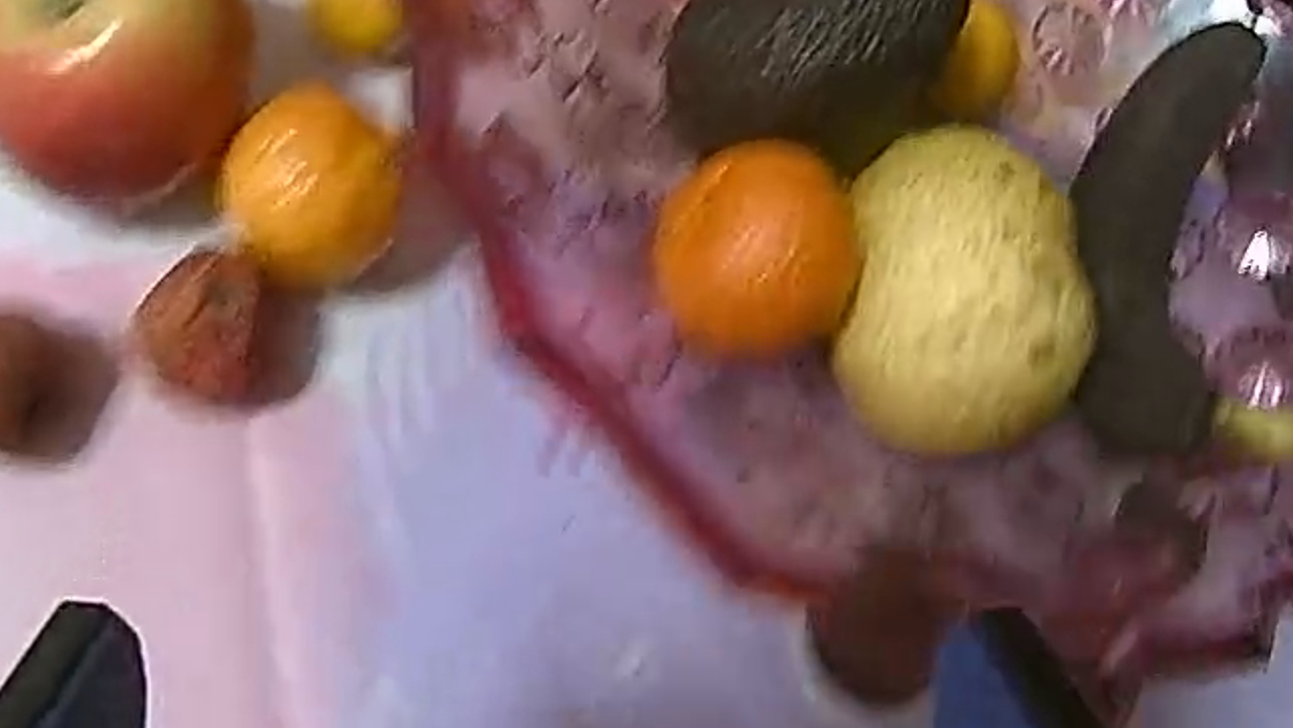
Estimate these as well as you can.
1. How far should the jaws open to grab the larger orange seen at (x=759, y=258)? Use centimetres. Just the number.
4
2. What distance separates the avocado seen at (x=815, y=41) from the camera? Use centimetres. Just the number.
26
